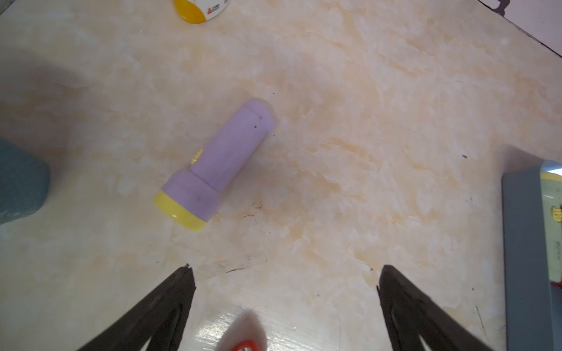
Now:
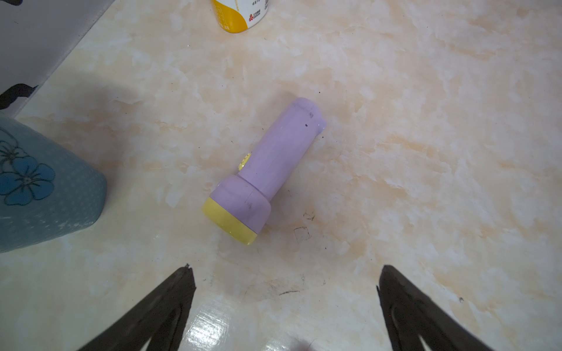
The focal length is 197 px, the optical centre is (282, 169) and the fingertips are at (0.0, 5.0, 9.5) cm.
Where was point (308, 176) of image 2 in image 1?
[258, 170]
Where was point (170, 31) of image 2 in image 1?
[120, 11]
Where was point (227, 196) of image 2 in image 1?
[178, 189]
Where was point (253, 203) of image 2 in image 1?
[203, 196]
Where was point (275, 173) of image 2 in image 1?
[224, 170]
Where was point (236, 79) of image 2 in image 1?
[192, 72]
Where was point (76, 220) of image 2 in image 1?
[17, 209]
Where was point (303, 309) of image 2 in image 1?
[247, 282]
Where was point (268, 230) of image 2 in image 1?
[219, 218]
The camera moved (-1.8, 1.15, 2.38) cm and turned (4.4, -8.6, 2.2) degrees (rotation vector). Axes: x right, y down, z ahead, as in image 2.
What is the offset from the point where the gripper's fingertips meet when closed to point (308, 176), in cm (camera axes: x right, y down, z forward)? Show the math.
Same point in image 1: (258, 170)
Lens distortion: small
With the camera's turn undone = (258, 170) rotated by (-4.4, 8.6, -2.2) degrees = (288, 185)
Disparity in x = 288 − 308 = -20 px
Pixels from centre = 288 − 282 = 6 px
Depth = (focal length × move right − pixels from centre × move ahead) / disparity = (197 × (-1.8) − 6 × 2.38) / (-20) = (-354.6 − 14.28) / (-20) = -368.88 / (-20) = 18.4 cm
Right of the camera = (x − centre x) × depth / focal length = (308 − 282) × 18.4 / 197 = 2.4 cm
Down from the camera = (y − centre y) × depth / focal length = (176 − 169) × 18.4 / 197 = 0.7 cm
Offset = (right, down, depth) − fingertips = (2.4, 0.7, 18.4) − (0.0, 5.0, 9.5) = (2.4, -4.3, 8.9) cm
Is that point where the fingertips would close? no
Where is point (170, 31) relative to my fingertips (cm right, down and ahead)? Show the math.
Same point in image 1: (120, 11)
Lens distortion: small
With the camera's turn undone = (120, 11) rotated by (-4.4, 8.6, -2.2) degrees = (166, 53)
Disparity in y = 53 − 31 = 22 px
Pixels from centre = 53 − 169 = -116 px
Depth = (focal length × move down − pixels from centre × move ahead) / disparity = (197 × 1.15 − (-116) × 2.38) / 22 = (226.55 − (-276.08)) / 22 = 502.63 / 22 = 22.8 cm
Right of the camera ≈ -13.0 cm
Down from the camera ≈ -15.0 cm
Offset = (right, down, depth) − fingertips = (-13.0, -15.0, 22.8) − (0.0, 5.0, 9.5) = (-13.0, -20.0, 13.3) cm
Is that point where the fingertips would close? no
